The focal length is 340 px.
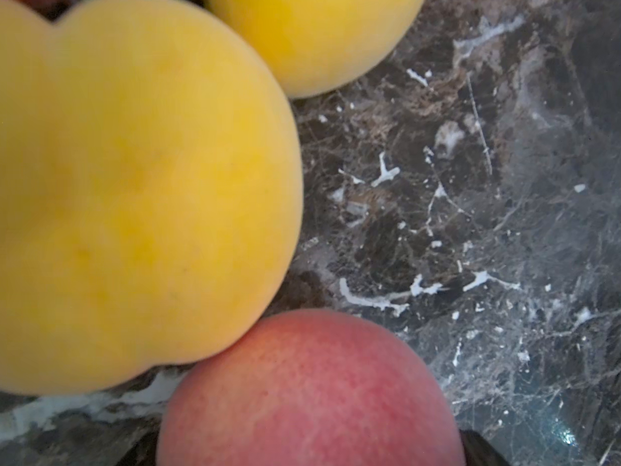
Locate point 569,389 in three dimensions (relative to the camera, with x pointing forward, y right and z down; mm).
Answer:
(164, 129, 73)

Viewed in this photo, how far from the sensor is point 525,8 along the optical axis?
16.5cm

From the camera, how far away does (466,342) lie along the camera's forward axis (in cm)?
14.9

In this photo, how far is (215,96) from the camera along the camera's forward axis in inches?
2.26

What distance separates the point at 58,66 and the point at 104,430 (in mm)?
109

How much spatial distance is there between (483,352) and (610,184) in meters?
0.108

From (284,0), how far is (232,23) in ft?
0.052

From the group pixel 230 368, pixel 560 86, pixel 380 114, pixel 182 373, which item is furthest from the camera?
pixel 560 86

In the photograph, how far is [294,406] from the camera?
2.63 inches

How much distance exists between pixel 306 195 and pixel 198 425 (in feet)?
0.277

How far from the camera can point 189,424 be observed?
0.071 metres

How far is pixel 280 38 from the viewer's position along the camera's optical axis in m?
0.081

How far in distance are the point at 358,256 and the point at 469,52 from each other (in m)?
0.100

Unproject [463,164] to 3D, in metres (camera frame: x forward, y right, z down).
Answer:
(0.153, 0.068, -0.028)

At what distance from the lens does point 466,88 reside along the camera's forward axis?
0.155m

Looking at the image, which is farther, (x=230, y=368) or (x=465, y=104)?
(x=465, y=104)

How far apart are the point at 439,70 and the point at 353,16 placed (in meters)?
0.090

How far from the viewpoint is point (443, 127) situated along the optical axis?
15.1 centimetres

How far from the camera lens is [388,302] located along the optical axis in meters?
0.140

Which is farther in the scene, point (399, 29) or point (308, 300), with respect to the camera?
point (308, 300)

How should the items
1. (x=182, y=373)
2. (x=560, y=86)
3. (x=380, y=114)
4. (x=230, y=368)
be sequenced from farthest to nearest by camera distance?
(x=560, y=86) > (x=380, y=114) > (x=182, y=373) > (x=230, y=368)

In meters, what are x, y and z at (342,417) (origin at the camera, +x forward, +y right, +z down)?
(0.066, 0.006, 0.035)

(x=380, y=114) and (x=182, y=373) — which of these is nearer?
(x=182, y=373)
